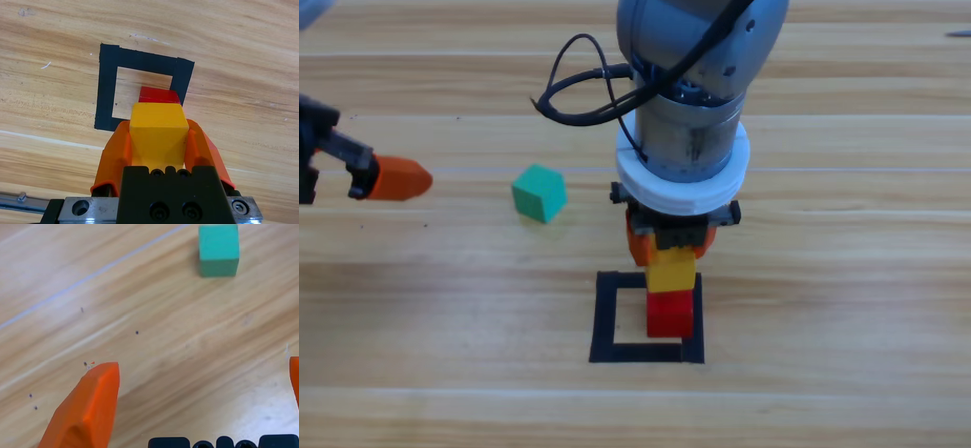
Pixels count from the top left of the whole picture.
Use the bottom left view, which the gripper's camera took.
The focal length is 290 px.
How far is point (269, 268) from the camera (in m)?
0.327
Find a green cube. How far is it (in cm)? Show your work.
Pixel: (218, 250)
Endpoints: (219, 224), (219, 276)
Apparent size = 276 − 224 = 52 px
Physical size ≈ 5.3 cm
Distance = focal length × physical size ÷ apparent size = 290 × 5.3 ÷ 52 = 29.6 cm
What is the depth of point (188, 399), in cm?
30.6
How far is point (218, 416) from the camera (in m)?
0.301
